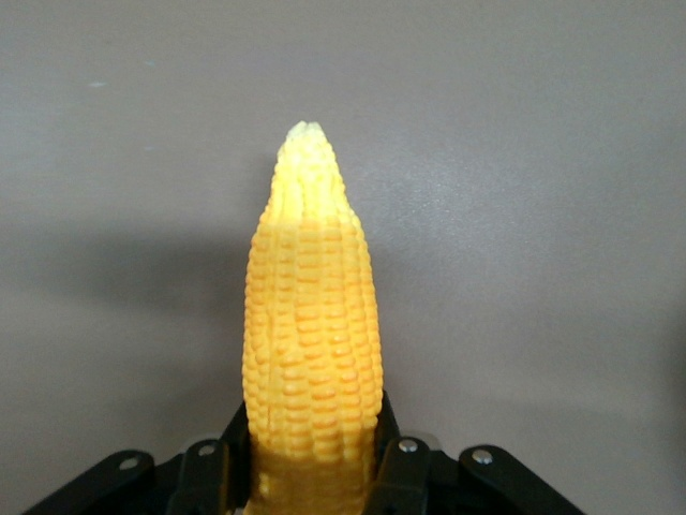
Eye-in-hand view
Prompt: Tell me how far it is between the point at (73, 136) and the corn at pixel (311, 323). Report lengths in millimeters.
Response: Approximately 142 mm

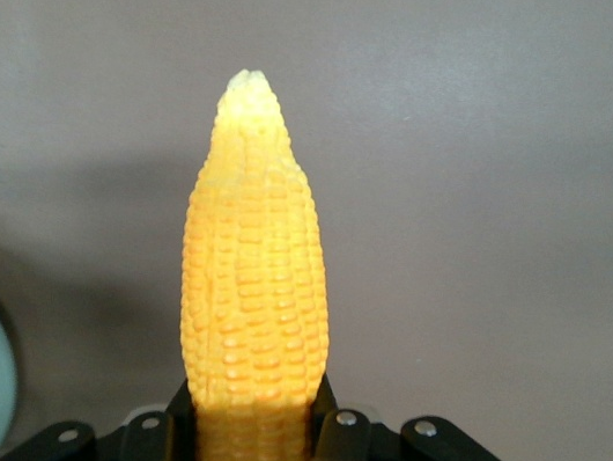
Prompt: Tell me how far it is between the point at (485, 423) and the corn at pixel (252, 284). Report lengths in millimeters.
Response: Approximately 401 mm

